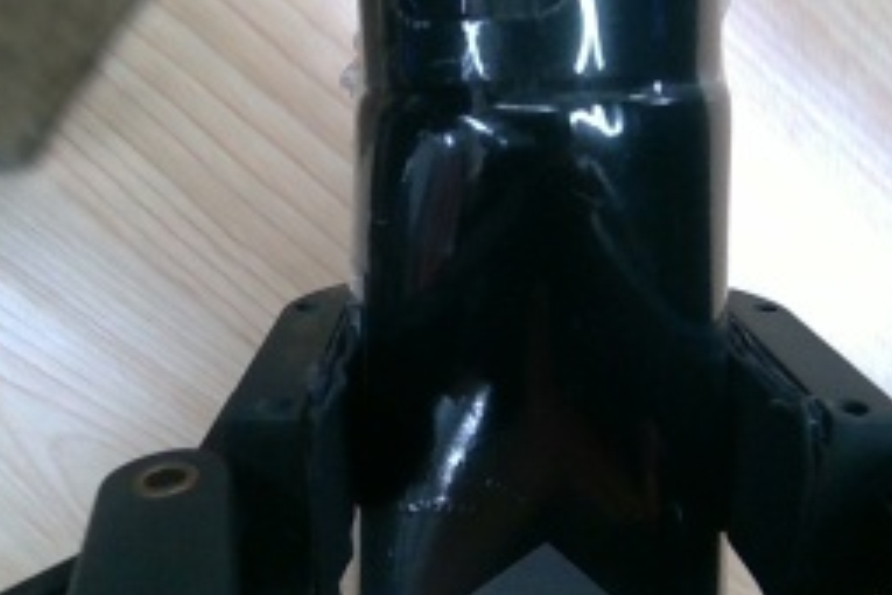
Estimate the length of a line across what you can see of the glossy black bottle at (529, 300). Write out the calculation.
Physical span: about 3.8 cm
Endpoints: (366, 299), (723, 302)
Span in the image = sqrt((723 - 366)^2 + (302 - 299)^2) = 357 px
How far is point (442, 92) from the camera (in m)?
0.07
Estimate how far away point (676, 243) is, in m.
0.08
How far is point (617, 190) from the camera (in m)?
0.07
